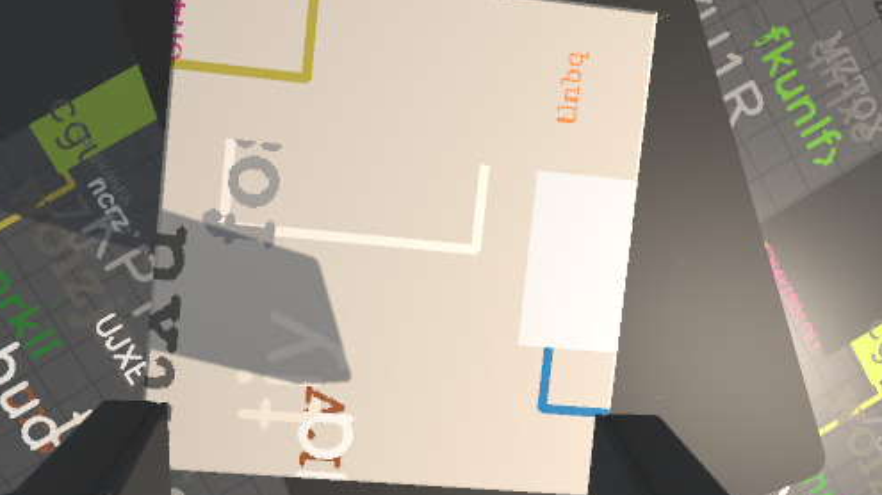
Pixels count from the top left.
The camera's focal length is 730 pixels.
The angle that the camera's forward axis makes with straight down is 11°.
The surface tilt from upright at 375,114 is 90°.
